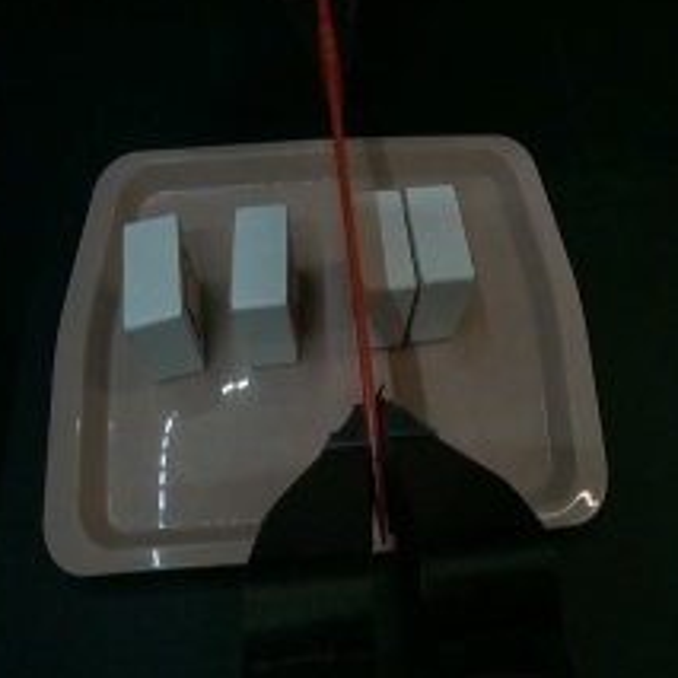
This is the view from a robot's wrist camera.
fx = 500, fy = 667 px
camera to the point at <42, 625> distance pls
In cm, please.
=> 16.1 cm
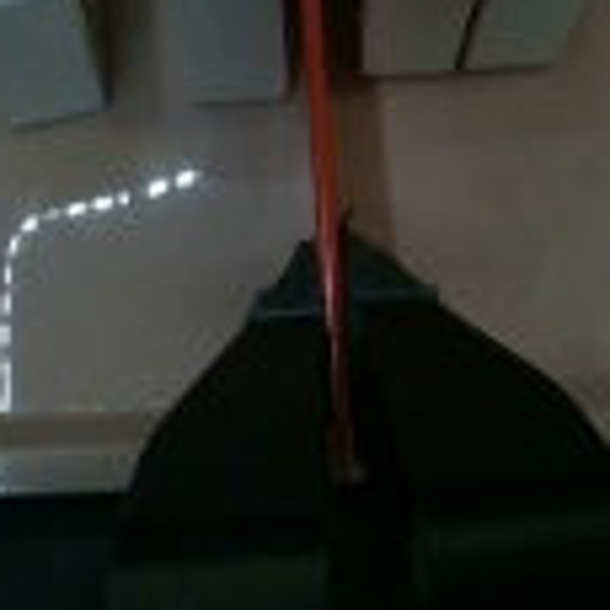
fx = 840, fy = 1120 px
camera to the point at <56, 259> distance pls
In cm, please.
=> 14.2 cm
